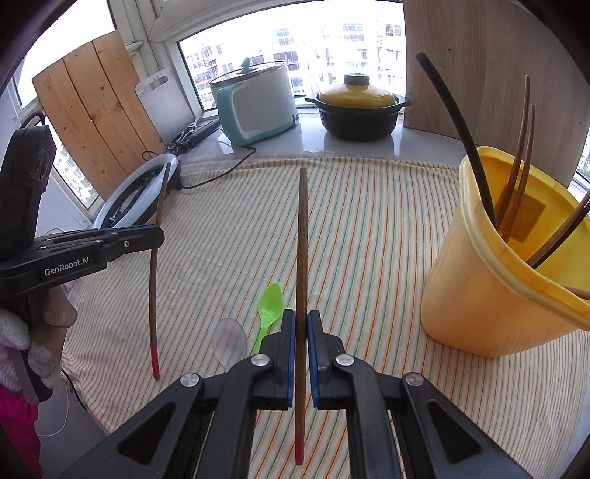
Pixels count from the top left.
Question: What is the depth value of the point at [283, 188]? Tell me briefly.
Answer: The point at [283, 188] is at a depth of 0.316m.

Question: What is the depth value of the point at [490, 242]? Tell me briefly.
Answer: The point at [490, 242] is at a depth of 0.071m.

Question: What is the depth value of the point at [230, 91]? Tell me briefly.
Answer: The point at [230, 91] is at a depth of 0.308m.

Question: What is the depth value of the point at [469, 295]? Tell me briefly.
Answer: The point at [469, 295] is at a depth of 0.100m.

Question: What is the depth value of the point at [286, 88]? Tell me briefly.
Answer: The point at [286, 88] is at a depth of 0.367m.

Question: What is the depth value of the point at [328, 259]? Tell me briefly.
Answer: The point at [328, 259] is at a depth of 0.241m.

